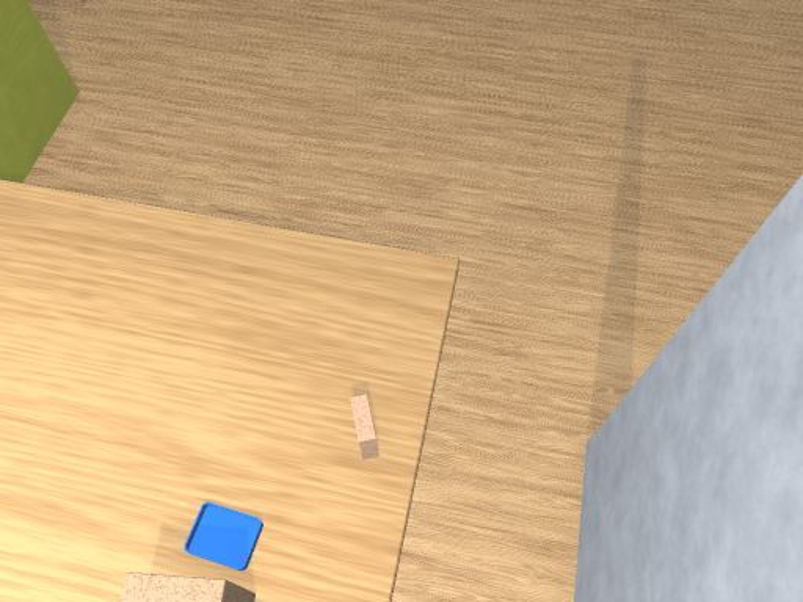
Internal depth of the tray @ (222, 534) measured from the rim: 1.1 cm
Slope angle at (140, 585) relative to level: 0°
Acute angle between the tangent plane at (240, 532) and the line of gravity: 90°
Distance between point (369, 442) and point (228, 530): 18.2 cm
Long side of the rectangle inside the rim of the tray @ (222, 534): 6.6 cm
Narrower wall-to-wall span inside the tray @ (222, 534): 5.0 cm
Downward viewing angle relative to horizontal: 61°
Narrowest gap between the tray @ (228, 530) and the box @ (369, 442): 12.7 cm
